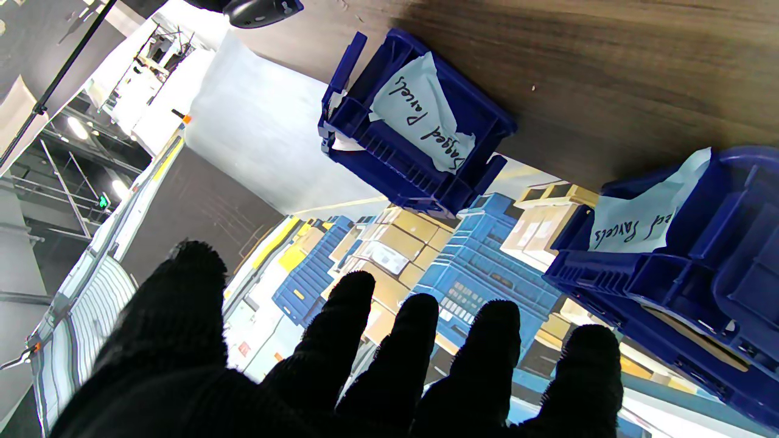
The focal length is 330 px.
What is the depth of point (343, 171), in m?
0.739
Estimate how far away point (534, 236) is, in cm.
52.5
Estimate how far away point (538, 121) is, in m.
0.380
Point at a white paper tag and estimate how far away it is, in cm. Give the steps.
Pixel: (409, 104)
Endpoints: (390, 79), (474, 140)
Apparent span = √((474 - 390)² + (140 - 79)²) = 104 px
Actual span ≈ 11.8 cm
Depth = focal length · actual span / apparent span = 330 · 11.8 / 104 = 37.4 cm
